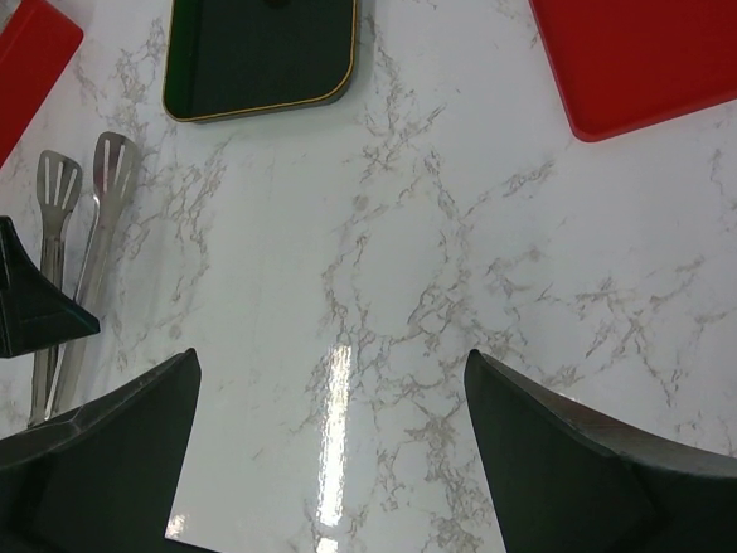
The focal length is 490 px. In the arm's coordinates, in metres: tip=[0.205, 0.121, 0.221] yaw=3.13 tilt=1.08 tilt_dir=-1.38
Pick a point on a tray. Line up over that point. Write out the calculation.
Tray: at (246, 54)
Where the gripper would land: (439, 375)
Gap right in the picture: about -0.159 m
Gap up in the picture: about 0.290 m
Picture right, in the arm's axes = (cos(yaw), sin(yaw)) = (cos(3.13), sin(3.13)) = (-1.000, 0.012)
Picture up, in the arm's axes = (-sin(yaw), cos(yaw)) = (-0.012, -1.000)
Move = gap right * picture right + gap up * picture up = -0.159 * (-1.000, 0.012) + 0.290 * (-0.012, -1.000) = (0.156, -0.292) m
Target = tip + move = (0.205, 0.121) + (0.156, -0.292) = (0.361, -0.171) m
Length of the move = sqrt(0.156^2 + (-0.292)^2) = 0.331 m
Lined up before moving (within 0.02 m)? 0.331 >= 0.02, so no
